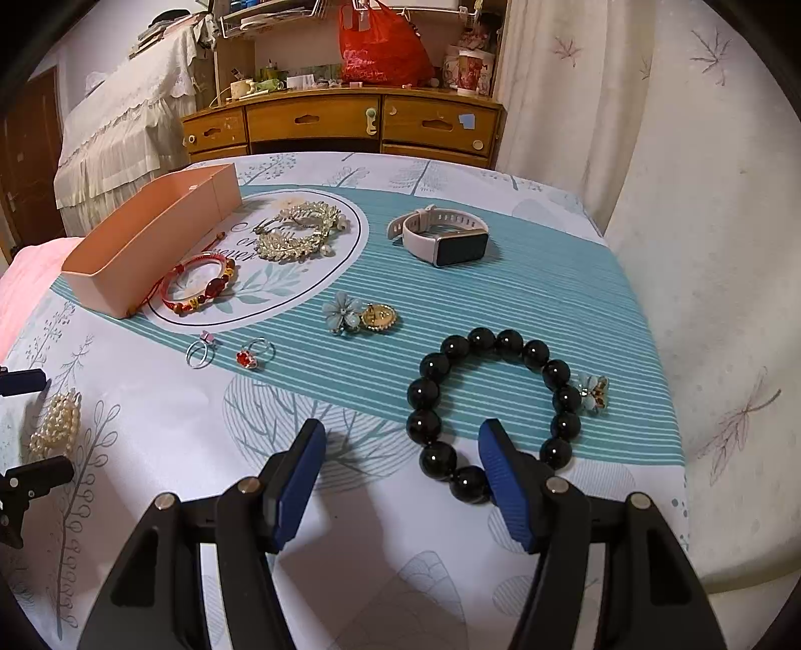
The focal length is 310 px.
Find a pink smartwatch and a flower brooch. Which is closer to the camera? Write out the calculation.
Pink smartwatch: pixel (465, 244), depth ~ 19.8 cm
Flower brooch: pixel (346, 314), depth ~ 16.1 cm
Depths: 16.1 < 19.8
Answer: flower brooch
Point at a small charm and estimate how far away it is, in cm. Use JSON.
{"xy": [593, 389], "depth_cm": 13.4}
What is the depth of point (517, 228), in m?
0.255
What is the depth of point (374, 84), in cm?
78.1
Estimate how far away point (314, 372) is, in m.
0.147
